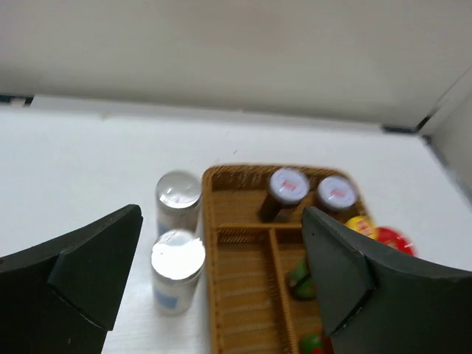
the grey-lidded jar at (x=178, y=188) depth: 0.363 m
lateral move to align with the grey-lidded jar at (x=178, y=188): Left 0.061 m
